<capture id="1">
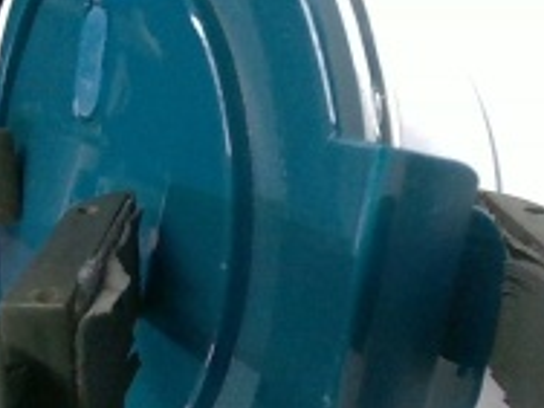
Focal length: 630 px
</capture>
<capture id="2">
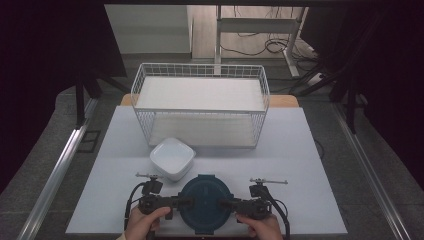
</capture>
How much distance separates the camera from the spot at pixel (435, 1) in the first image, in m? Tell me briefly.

0.176 m, roughly.

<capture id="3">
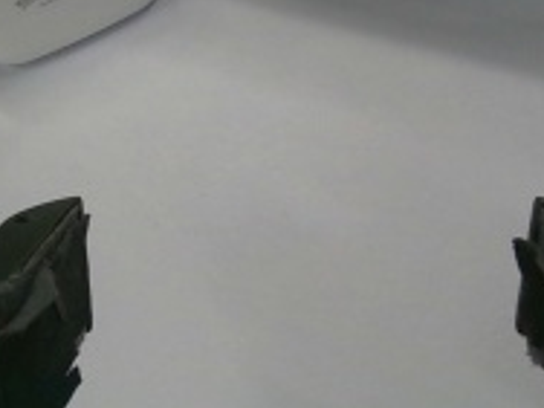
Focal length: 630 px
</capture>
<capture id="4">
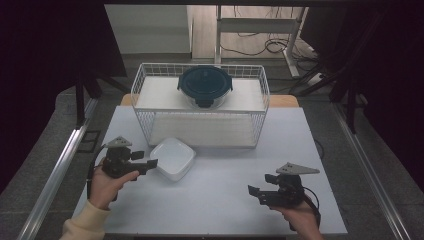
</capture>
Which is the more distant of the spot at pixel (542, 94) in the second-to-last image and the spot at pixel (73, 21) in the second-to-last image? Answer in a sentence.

That's the spot at pixel (73, 21) in the second-to-last image.

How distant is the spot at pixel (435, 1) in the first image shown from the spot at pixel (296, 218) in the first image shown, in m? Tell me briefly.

Roughly 0.124 m.

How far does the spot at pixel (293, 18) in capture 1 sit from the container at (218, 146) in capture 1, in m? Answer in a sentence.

They're about 0.020 m apart.

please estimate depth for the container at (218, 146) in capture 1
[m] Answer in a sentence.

The camera is 0.085 m from the container at (218, 146) in capture 1.

